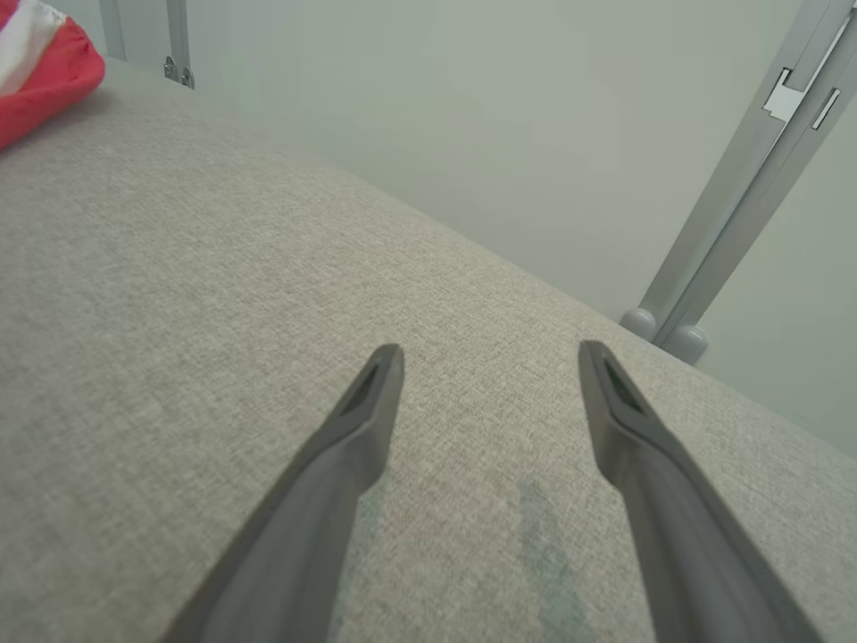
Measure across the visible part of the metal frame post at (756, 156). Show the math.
Physical span ≈ 6.7 cm
Endpoints: (730, 141), (797, 181)
Span in pixels = √((797 − 730)² + (181 − 141)²) = 78 px
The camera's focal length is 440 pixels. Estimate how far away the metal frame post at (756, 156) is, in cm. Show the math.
Distance = focal length × physical span ÷ span in pixels = 440 × 6.7 ÷ 78 = 37.8 cm
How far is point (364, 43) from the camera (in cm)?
57.7
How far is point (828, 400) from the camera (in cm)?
42.8
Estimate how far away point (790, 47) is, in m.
0.35
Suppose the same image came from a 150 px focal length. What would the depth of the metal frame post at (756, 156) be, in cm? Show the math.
Distance = focal length × physical span ÷ span in pixels = 150 × 6.7 ÷ 78 = 12.9 cm
